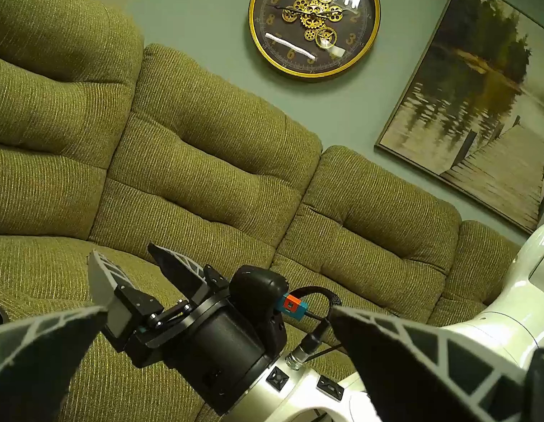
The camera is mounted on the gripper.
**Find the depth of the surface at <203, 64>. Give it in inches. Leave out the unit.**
65.5

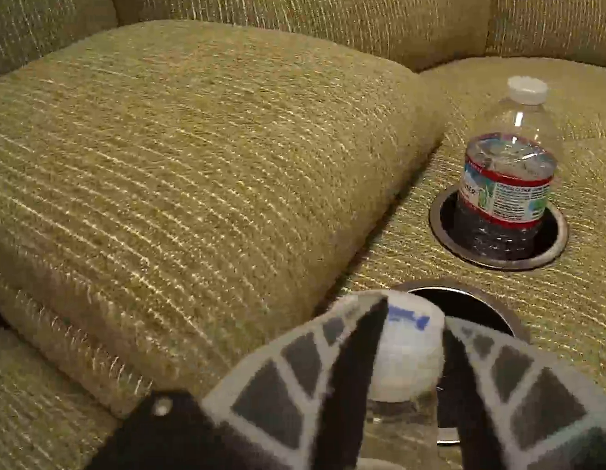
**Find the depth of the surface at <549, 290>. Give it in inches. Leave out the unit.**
10.7

